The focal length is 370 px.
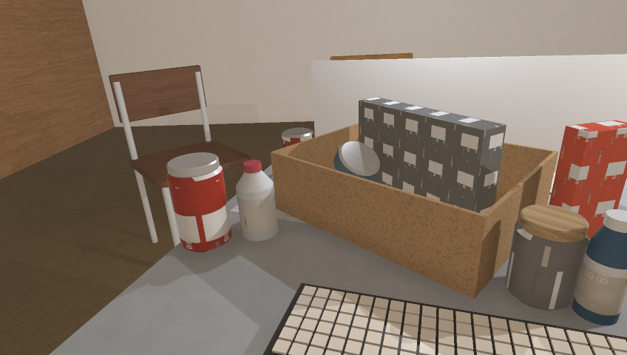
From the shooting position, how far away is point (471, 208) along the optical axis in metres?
0.59

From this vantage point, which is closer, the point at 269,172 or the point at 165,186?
the point at 269,172

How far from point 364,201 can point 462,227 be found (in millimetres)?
152

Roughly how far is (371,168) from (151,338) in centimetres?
43.9

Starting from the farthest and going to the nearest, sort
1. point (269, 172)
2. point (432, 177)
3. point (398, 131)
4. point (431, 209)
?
point (269, 172) → point (398, 131) → point (432, 177) → point (431, 209)

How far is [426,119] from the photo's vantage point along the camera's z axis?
0.63m

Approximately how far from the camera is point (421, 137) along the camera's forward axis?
25.50 inches

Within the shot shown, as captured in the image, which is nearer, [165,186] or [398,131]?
[398,131]

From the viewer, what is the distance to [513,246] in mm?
473

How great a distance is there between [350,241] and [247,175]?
0.20 m

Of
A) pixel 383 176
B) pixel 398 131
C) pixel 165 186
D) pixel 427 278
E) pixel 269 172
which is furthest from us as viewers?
pixel 165 186

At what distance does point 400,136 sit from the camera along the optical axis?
69.5 centimetres

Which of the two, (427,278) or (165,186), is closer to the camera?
(427,278)

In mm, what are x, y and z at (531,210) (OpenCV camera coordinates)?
(271, 41, 466)

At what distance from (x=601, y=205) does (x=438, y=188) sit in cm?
22.9

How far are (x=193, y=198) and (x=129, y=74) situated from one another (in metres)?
1.36

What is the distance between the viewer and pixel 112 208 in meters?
2.36

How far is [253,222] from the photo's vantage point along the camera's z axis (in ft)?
2.07

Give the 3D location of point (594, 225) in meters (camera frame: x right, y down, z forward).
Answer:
(0.423, 0.073, 0.564)

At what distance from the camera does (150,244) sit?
1939 mm

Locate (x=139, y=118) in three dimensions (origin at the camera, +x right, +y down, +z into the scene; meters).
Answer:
(-0.814, -0.275, 1.752)

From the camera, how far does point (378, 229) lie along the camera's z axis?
568 millimetres

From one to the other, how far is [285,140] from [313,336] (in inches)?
20.00
